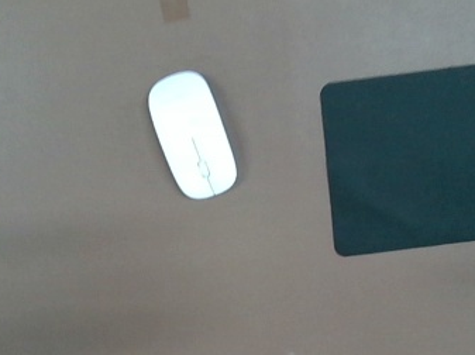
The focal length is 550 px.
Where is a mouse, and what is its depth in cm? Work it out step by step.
Position in the image: (185, 111)
Edges: (171, 73), (212, 196)
Apparent size = √((212 − 171)² + (196 − 73)²) = 130 px
Real size ≈ 11.5 cm
Depth = focal length × real size ÷ apparent size = 550 × 11.5 ÷ 130 = 48.7 cm
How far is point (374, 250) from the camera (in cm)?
52.5
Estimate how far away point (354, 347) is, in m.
0.549
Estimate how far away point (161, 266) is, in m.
0.532
